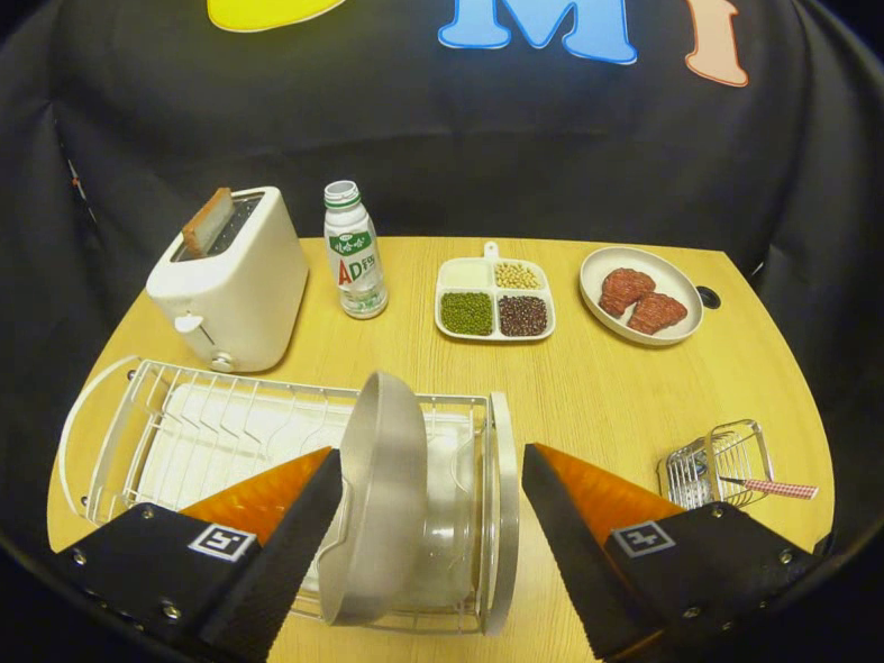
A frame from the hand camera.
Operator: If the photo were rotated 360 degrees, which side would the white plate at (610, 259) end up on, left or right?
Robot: Right.
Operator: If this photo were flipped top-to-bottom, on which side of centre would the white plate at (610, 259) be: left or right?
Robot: Right.
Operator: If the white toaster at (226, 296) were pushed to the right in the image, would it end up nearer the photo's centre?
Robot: Yes.
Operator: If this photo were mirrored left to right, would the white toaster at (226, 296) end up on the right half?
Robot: Yes.
